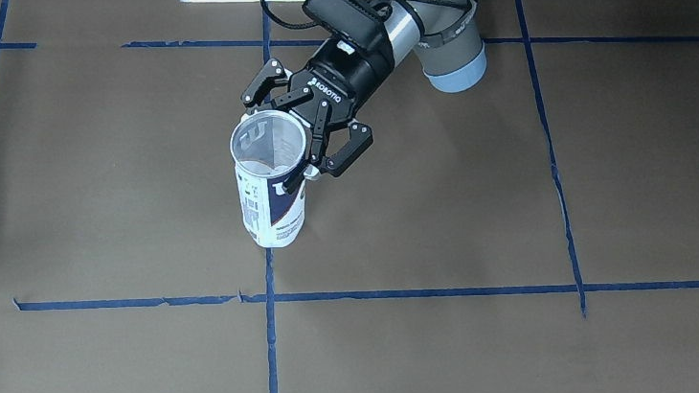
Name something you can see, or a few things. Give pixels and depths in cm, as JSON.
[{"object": "clear tennis ball can", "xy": [267, 145], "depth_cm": 74.1}]
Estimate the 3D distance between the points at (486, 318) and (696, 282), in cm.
29.2
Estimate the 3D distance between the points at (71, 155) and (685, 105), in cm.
89.4
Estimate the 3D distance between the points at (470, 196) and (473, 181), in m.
0.024
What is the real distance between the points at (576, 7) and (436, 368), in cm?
64.0
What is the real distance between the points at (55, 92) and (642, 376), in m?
0.868
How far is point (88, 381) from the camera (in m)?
0.784
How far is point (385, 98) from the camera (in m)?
0.966
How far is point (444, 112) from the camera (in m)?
0.962
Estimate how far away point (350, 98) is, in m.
0.686
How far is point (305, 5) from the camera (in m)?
0.641
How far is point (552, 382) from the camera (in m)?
0.808
